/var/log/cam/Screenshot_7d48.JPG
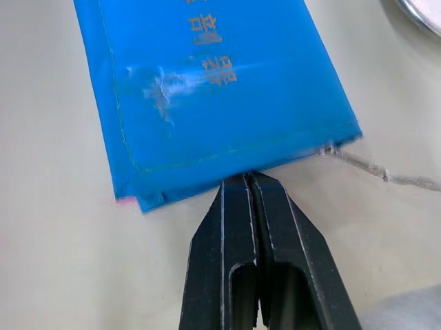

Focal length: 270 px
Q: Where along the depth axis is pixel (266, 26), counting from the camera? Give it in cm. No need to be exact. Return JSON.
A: {"result_cm": 11}
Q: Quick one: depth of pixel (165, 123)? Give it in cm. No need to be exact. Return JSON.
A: {"result_cm": 9}
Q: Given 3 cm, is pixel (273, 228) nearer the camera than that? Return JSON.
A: {"result": false}
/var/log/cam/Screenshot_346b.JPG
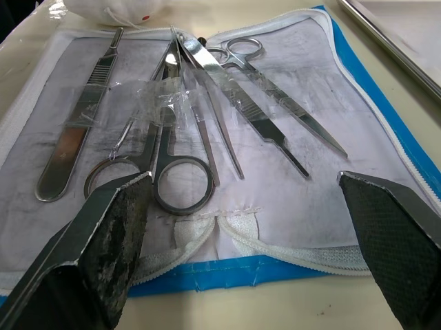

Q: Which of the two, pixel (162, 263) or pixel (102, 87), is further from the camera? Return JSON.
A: {"result": "pixel (102, 87)"}
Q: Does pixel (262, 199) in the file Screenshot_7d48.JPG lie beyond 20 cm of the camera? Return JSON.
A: {"result": false}
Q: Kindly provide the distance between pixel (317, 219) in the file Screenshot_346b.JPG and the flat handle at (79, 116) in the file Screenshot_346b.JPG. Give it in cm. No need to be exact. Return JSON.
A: {"result_cm": 12}
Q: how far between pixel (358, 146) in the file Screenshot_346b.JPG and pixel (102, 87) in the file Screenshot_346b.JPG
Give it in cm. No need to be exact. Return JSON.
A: {"result_cm": 13}
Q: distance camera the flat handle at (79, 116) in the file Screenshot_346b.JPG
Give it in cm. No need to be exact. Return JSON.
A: {"result_cm": 13}
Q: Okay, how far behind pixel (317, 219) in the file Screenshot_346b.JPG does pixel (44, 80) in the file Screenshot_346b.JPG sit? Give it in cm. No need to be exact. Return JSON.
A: {"result_cm": 5}
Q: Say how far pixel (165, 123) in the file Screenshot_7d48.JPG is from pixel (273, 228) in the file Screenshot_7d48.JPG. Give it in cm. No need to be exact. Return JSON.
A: {"result_cm": 5}
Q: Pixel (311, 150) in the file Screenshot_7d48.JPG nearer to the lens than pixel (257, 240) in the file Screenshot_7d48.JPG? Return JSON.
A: {"result": false}
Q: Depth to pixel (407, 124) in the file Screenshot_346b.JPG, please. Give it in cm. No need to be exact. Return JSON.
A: {"result_cm": 13}
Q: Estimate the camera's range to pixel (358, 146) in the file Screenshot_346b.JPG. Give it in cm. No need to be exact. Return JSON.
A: {"result_cm": 12}
